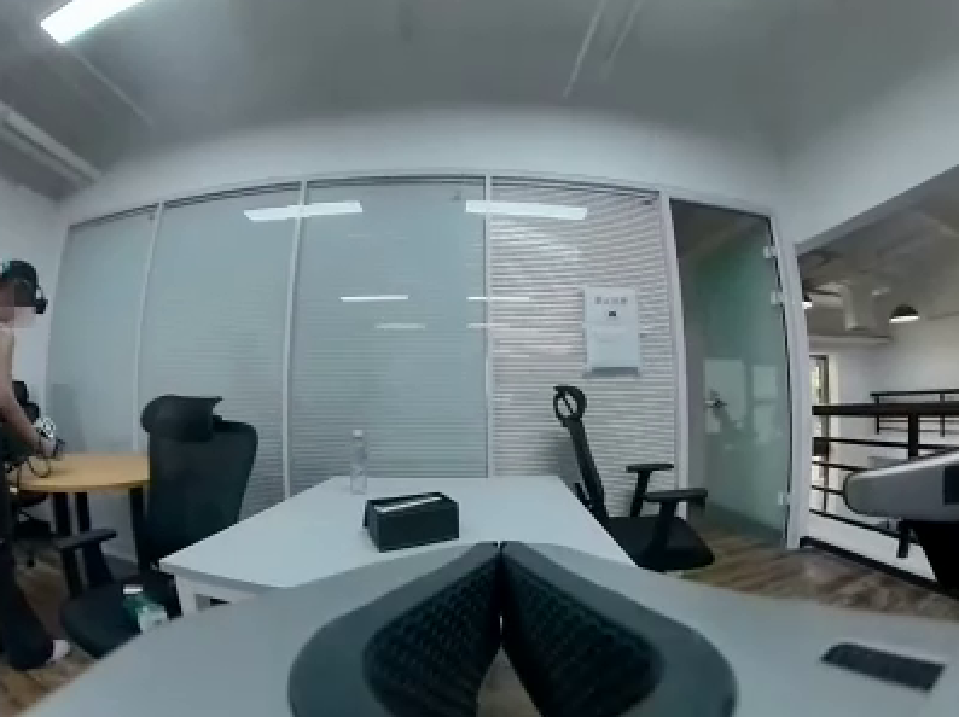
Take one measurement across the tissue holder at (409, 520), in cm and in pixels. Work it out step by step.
Physical size ≈ 21.6 cm
Opposite edges: (366, 526), (457, 516)
Size in the image = √((457 - 366)² + (526 - 516)²) = 92 px
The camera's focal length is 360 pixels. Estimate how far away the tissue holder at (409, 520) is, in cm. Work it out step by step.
Depth = focal length · physical size / size in the image = 360 · 21.6 / 92 = 84.5 cm
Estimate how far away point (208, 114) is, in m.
1.86
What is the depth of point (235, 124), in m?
1.87
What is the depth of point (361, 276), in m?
1.87
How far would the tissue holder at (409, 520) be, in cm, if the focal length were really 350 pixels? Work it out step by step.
Depth = focal length · physical size / size in the image = 350 · 21.6 / 92 = 82.2 cm
